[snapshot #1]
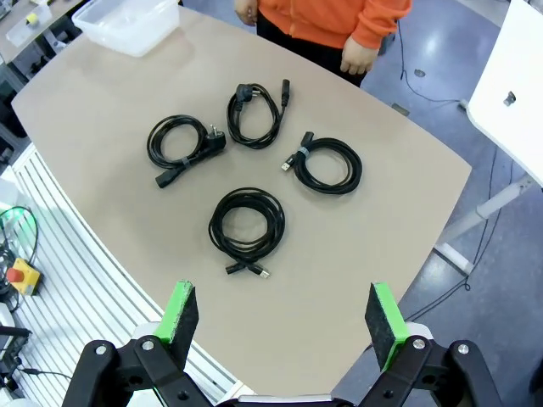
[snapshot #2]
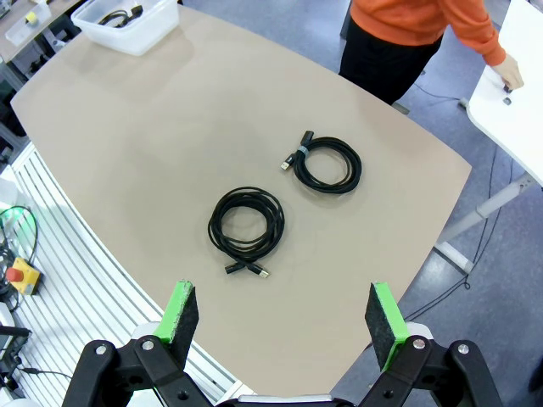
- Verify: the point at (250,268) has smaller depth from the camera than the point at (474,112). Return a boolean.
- true
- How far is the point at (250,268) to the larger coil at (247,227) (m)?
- 0.075 meters
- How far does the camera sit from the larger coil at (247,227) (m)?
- 0.528 meters
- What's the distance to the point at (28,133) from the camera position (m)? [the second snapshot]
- 0.643 meters
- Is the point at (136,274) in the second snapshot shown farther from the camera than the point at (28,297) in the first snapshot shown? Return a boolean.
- false
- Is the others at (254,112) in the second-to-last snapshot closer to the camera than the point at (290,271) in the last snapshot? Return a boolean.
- false
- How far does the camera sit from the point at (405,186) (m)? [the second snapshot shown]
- 0.544 meters
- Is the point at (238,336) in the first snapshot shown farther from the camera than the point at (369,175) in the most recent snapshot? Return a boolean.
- false
